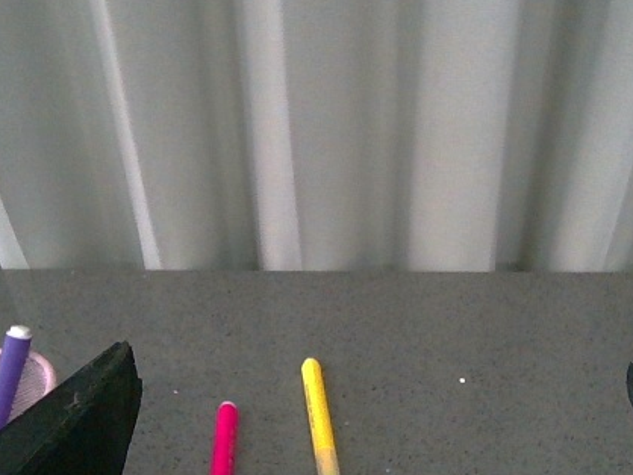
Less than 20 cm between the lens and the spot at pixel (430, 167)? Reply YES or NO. NO
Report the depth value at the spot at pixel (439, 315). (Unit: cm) 57.6 cm
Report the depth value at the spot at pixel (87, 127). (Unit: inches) 25.1 in
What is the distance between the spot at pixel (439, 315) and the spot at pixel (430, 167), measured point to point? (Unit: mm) 146 mm
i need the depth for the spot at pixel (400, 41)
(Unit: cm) 55.7 cm
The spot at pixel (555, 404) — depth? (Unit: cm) 47.2 cm
